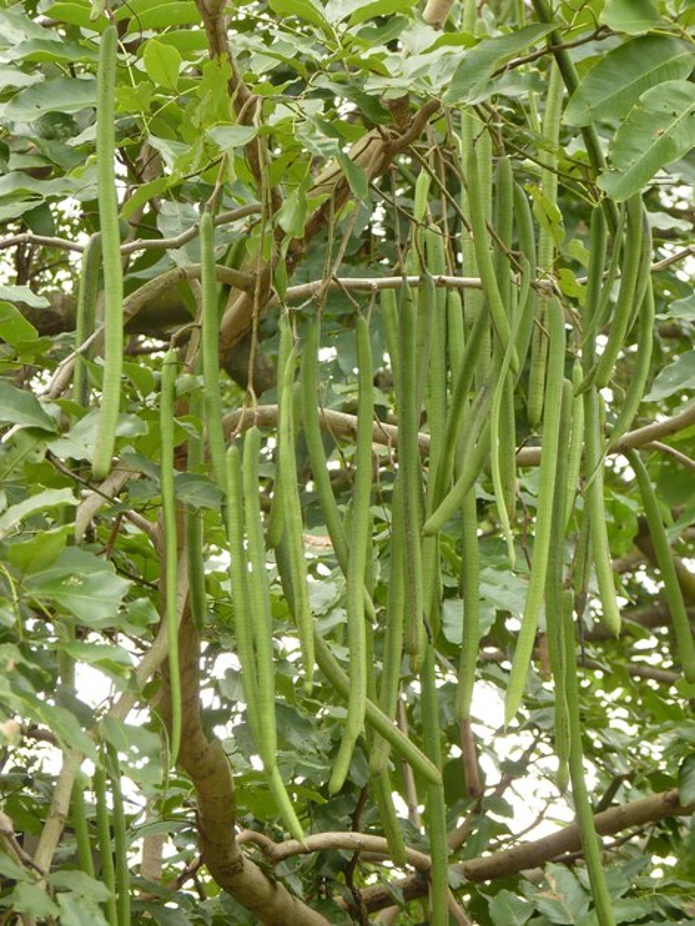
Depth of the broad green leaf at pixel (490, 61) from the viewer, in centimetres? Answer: 210.2cm
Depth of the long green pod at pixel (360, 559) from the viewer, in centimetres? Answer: 208.4cm
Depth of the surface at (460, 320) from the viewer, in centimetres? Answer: 225.9cm
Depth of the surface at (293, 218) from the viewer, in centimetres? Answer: 218.8cm
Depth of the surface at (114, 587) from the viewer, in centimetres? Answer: 201.3cm
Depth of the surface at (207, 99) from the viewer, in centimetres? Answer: 221.8cm
